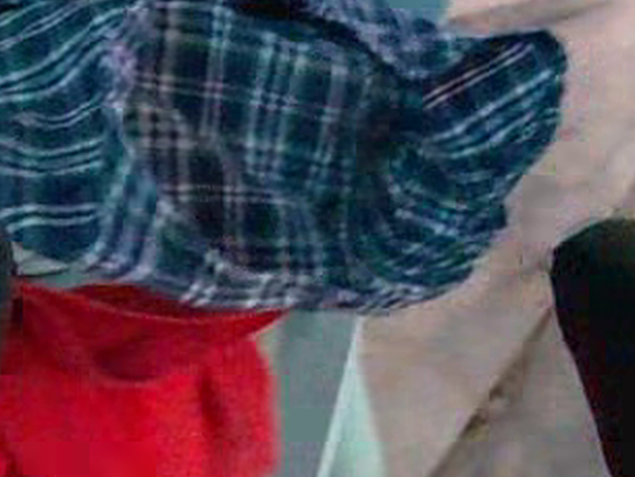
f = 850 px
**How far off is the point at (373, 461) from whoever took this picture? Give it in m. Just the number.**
0.795

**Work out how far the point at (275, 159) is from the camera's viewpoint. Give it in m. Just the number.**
0.266

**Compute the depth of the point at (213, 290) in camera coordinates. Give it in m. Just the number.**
0.175

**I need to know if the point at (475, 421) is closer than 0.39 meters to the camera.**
No.

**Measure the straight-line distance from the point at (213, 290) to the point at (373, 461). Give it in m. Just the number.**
0.653

